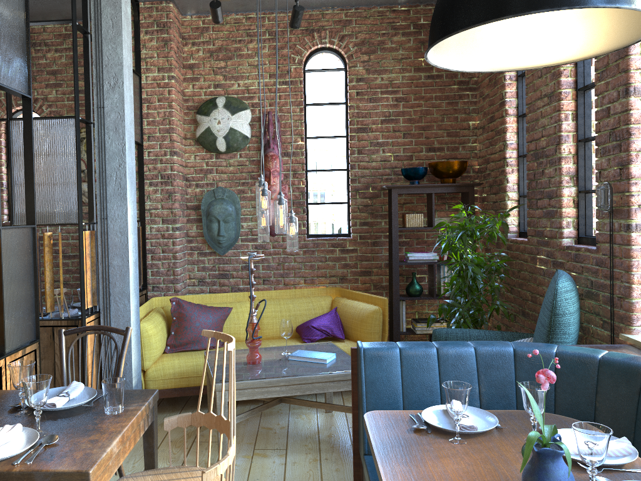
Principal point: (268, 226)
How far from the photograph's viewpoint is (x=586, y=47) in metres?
1.53

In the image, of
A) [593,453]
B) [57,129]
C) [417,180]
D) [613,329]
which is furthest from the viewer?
[417,180]

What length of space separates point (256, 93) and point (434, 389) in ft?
11.1

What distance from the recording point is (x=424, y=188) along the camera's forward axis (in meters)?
4.68

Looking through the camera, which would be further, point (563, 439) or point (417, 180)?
point (417, 180)

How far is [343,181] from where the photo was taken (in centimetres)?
520

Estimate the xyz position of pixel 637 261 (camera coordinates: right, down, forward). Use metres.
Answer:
(1.79, 0.17, 2.67)

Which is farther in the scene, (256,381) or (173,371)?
(173,371)

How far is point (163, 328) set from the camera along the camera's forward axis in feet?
14.2

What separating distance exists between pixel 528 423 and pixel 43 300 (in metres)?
4.52

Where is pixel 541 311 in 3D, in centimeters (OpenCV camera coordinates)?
(147, 46, 296)

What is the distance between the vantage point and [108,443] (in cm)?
179

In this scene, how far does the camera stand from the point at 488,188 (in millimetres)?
4702

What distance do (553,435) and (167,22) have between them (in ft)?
14.2

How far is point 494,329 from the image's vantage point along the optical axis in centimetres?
462

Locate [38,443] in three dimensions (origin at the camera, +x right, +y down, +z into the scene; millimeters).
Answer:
(-744, 704, 1792)

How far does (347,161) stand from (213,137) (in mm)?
1260

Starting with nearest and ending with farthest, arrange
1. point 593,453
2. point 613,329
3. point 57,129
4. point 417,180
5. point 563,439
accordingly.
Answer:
point 593,453 < point 563,439 < point 613,329 < point 57,129 < point 417,180

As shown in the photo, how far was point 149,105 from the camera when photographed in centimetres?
481

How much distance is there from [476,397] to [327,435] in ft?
4.53

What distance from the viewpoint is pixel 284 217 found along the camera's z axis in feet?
11.4

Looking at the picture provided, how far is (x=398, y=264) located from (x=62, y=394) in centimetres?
319

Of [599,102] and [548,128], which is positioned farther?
[548,128]
